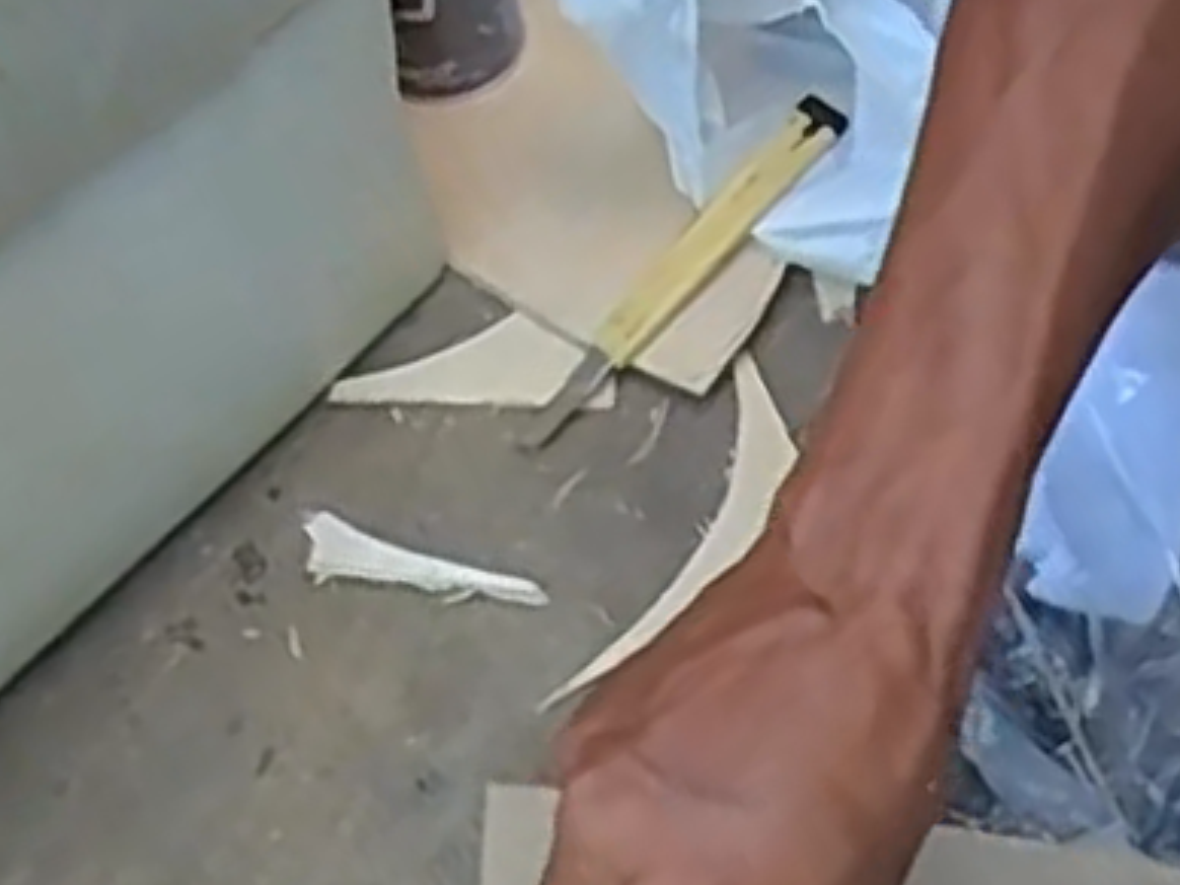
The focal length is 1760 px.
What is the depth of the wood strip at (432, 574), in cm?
57.9
